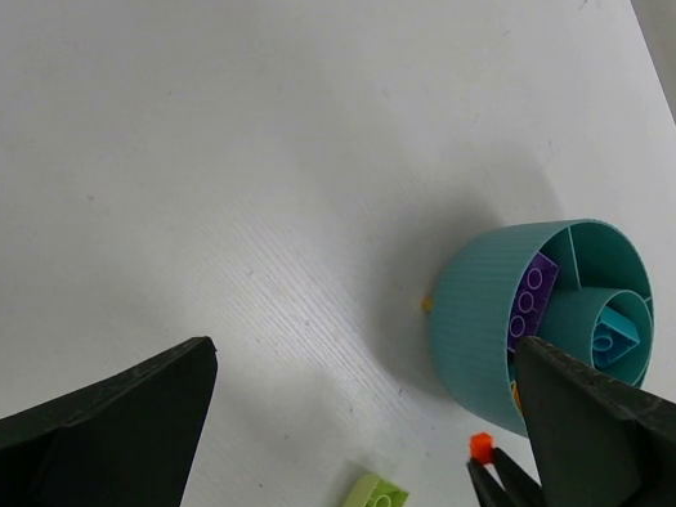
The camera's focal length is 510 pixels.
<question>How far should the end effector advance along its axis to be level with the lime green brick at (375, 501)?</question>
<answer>Approx. 0.021 m.</answer>
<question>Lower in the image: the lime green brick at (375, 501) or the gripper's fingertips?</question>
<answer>The lime green brick at (375, 501).</answer>
